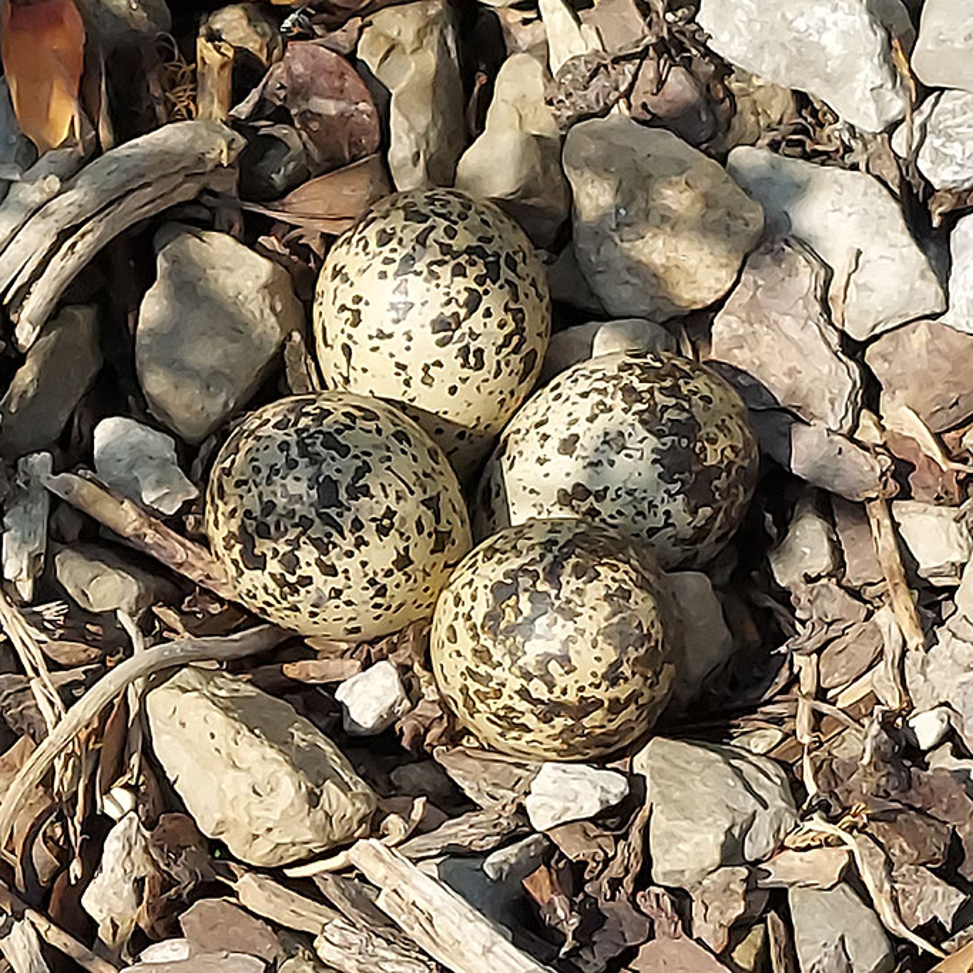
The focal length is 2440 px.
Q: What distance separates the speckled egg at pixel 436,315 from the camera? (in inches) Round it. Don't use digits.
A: Eleven inches
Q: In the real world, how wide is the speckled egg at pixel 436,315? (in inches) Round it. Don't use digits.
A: One inch
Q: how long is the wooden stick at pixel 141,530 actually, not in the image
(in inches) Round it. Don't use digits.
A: One inch
